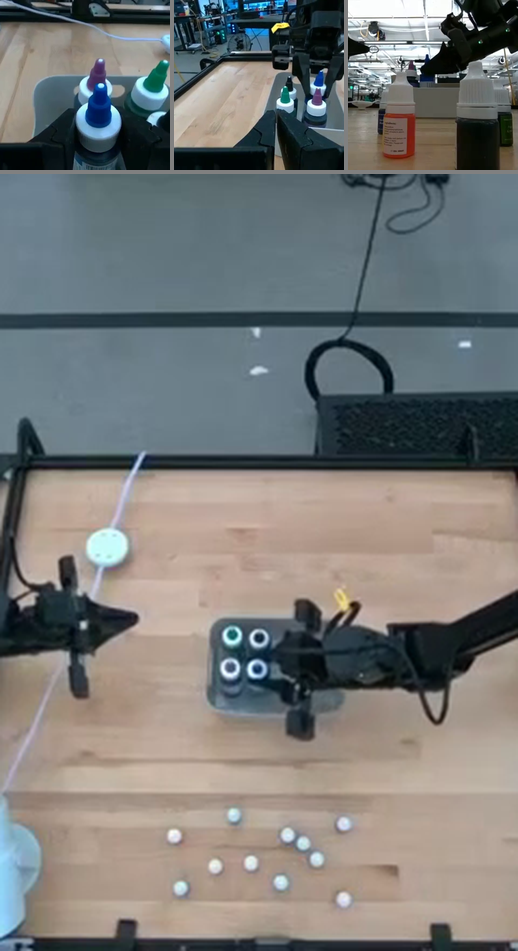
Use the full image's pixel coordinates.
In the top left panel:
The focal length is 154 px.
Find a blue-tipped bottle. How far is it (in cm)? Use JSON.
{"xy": [97, 118], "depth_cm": 8.0}
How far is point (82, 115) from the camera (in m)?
0.09
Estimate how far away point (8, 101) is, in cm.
23.4
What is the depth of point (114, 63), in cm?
31.6
